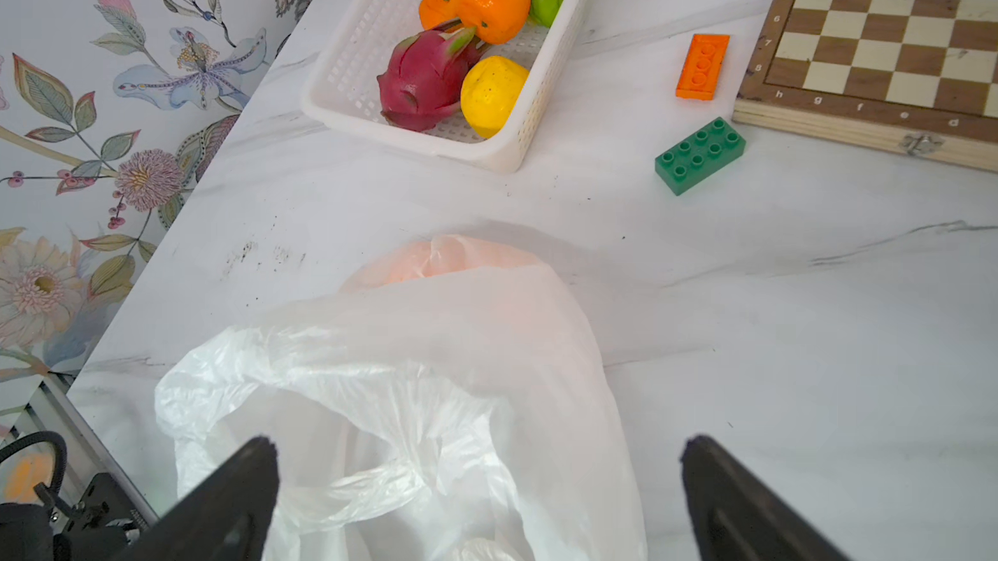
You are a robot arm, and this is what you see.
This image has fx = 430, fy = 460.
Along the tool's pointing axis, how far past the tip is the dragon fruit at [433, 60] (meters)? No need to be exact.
roughly 0.39 meters
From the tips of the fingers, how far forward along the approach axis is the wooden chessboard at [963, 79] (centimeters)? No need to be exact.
roughly 24 centimeters
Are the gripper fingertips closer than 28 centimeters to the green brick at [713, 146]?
no
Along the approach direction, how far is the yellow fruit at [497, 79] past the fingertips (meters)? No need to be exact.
roughly 0.34 meters
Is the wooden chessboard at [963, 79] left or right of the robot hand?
right
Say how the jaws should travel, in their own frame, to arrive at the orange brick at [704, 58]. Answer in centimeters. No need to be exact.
right 22 centimeters, up 3 centimeters and forward 36 centimeters
